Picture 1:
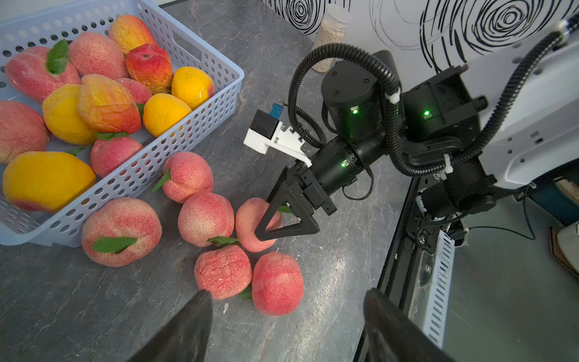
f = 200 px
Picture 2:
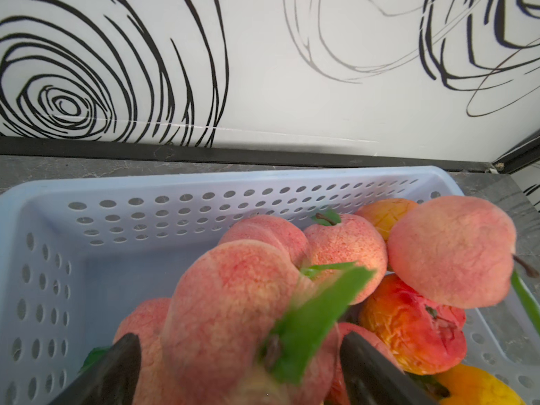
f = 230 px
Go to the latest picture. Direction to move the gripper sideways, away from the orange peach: left.
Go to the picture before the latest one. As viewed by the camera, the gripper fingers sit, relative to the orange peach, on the right.
